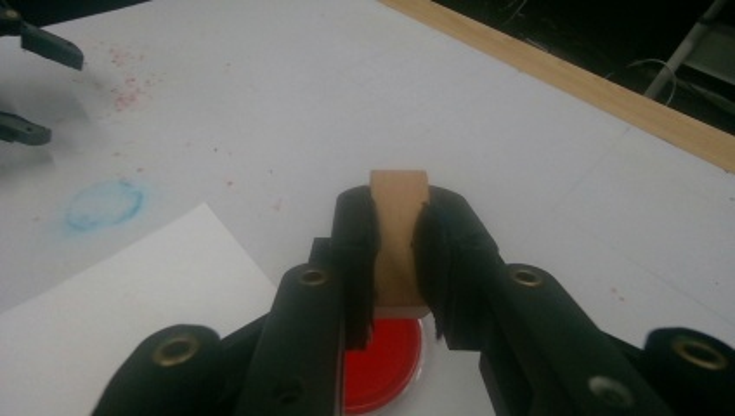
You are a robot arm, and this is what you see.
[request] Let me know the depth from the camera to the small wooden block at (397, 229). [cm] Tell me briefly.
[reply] It's 9.8cm away.
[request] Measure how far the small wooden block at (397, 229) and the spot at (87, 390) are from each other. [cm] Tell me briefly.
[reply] That's roughly 19.5cm.
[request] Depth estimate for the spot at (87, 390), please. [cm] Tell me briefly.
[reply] I'd estimate 18.9cm.
